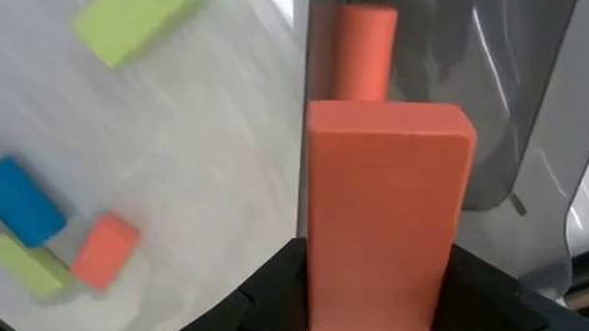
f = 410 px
[request] Check which of the green brick @ (32, 265) and the blue block @ (1, 185) is farther from the camera.
[reply] I'd go with the green brick.
[request] What width must the gripper clear to close on the red-orange block @ (112, 241)? In inches, please.
[reply] The red-orange block @ (112, 241): about 1.3 inches.
[request] depth of the red-orange block @ (112, 241)
In inches, please.
[reply] 11.8 inches or so.
